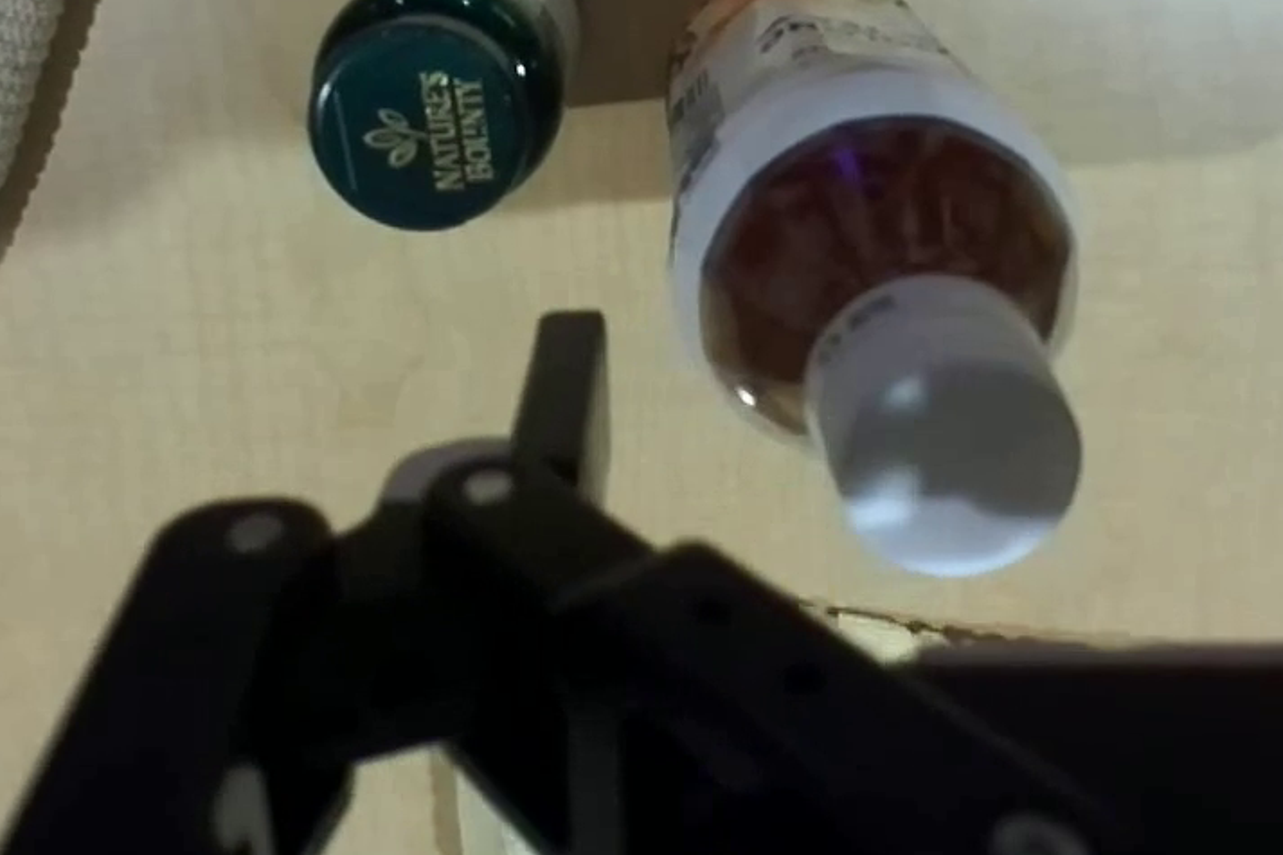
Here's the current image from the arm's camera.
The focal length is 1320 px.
**Question:** Which direction in the image, down or up, should the cap at (940, 418) be moved toward the bigger bottle? Format: JSON
**Answer:** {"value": "up"}

**Question:** is the cap at (940, 418) more than 1 centimeter across
Format: JSON
**Answer:** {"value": true}

